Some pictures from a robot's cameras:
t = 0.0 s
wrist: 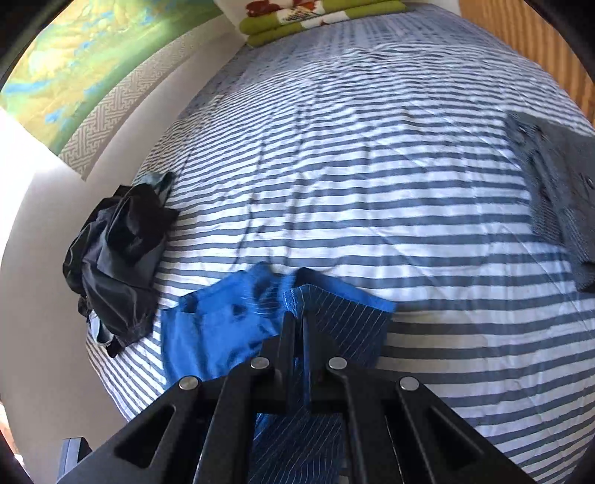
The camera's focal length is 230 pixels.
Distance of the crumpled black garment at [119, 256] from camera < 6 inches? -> nope
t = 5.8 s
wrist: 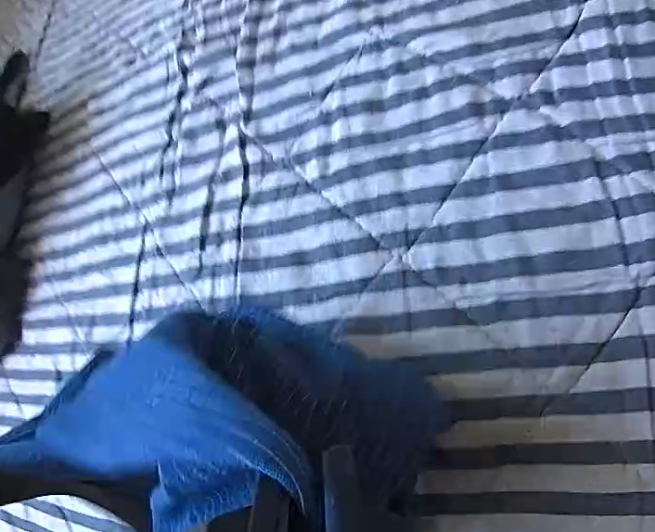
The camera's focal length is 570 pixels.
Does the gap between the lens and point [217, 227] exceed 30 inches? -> nope
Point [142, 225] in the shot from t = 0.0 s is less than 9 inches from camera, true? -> nope
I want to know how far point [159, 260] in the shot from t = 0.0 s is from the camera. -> 13.4 inches
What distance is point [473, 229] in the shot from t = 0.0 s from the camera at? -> 6.1 inches
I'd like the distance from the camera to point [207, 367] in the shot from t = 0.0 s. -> 8.4 inches
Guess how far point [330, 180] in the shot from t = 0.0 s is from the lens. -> 9.4 inches
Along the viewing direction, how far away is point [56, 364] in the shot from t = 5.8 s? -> 14.6 inches
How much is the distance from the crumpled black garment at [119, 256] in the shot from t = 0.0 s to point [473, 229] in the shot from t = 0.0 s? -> 17.8 inches
